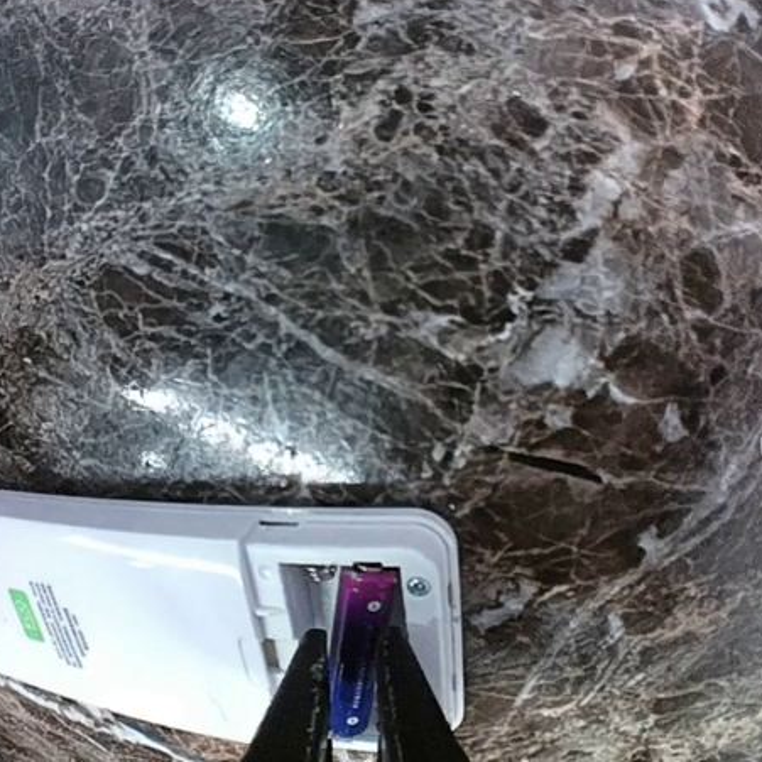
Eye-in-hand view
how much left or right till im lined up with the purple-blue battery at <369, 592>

right: 0.3 centimeters

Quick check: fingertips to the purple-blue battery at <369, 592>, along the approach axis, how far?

0.6 centimeters

